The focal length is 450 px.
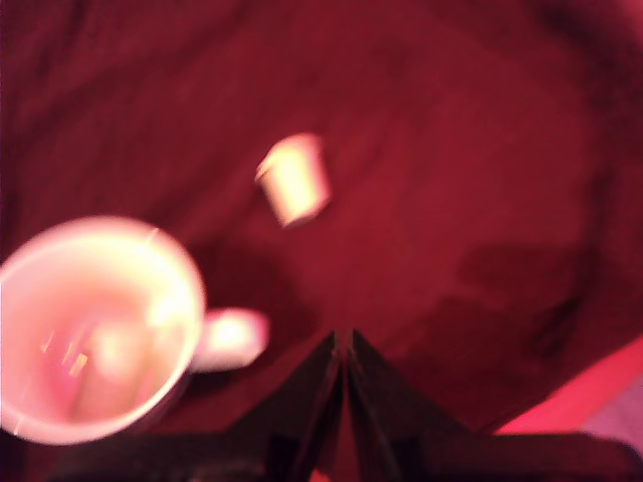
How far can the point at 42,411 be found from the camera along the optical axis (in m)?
0.17

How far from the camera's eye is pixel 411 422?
0.258ft

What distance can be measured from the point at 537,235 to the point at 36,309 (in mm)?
301

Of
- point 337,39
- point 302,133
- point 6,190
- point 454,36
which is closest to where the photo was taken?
point 6,190

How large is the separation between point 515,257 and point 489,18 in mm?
215

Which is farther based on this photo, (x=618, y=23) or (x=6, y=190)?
(x=618, y=23)

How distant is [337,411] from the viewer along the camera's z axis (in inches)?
4.19

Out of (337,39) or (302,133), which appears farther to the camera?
(337,39)

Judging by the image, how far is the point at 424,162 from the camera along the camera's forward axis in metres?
0.33

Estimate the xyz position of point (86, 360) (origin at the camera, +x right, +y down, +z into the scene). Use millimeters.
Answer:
(-113, 55, 217)

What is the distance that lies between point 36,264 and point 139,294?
0.05 metres

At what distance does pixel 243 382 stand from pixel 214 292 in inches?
2.10

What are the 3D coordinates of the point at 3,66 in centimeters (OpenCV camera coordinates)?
(-20.1, -11.2, 28.4)

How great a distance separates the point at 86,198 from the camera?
268mm

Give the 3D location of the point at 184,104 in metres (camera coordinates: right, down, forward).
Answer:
(-0.093, -0.093, 0.303)

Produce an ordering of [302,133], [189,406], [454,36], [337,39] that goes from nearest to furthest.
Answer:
[189,406]
[302,133]
[337,39]
[454,36]

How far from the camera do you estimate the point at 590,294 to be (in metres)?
0.31

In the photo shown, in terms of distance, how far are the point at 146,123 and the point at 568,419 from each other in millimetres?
320

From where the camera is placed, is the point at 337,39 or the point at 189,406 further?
the point at 337,39

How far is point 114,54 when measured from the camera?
30.3 centimetres

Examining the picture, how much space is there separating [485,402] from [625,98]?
282 mm

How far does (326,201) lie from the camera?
0.30 m

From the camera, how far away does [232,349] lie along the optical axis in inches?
7.98
